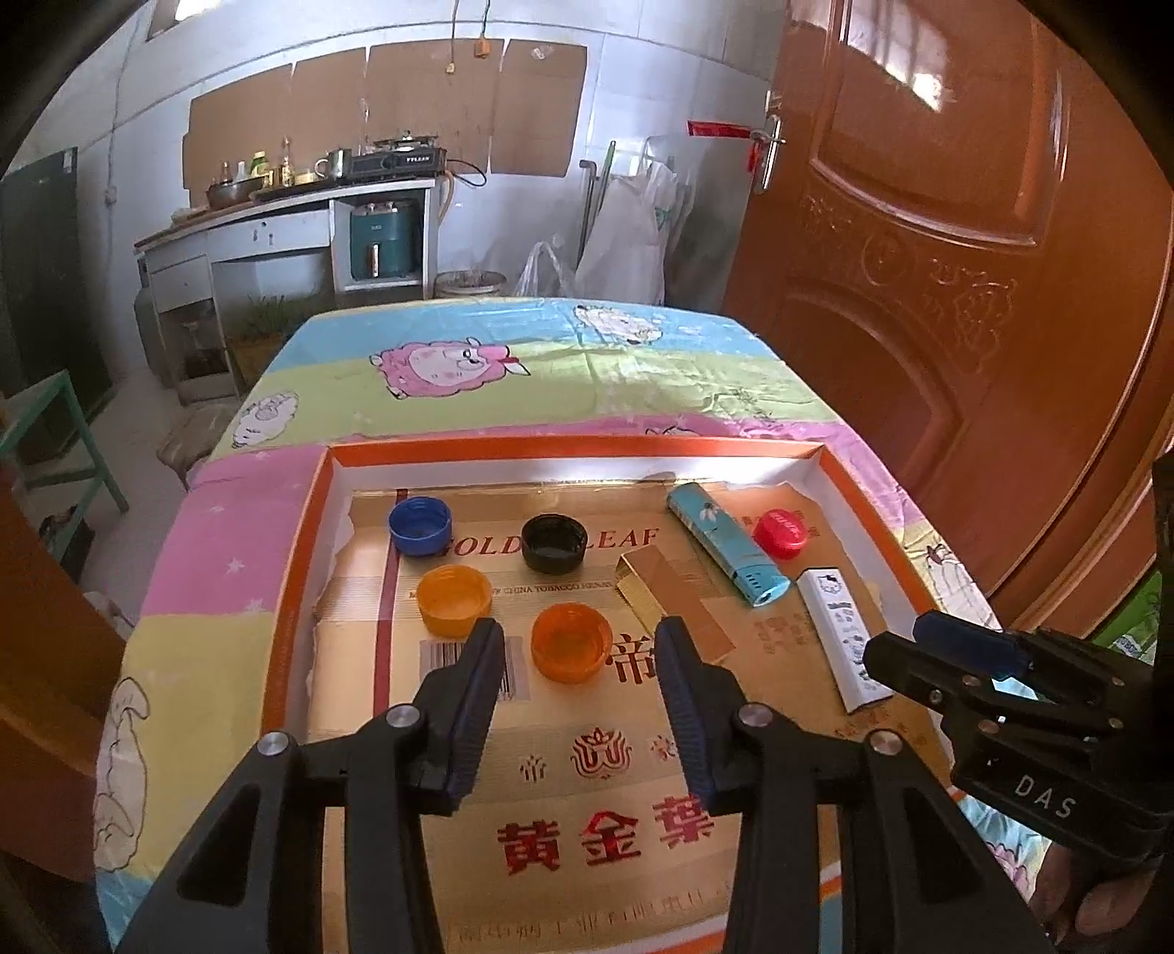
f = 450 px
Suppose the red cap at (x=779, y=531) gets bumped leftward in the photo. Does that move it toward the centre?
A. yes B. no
A.
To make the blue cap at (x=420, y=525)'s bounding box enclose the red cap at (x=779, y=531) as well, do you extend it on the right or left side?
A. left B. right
B.
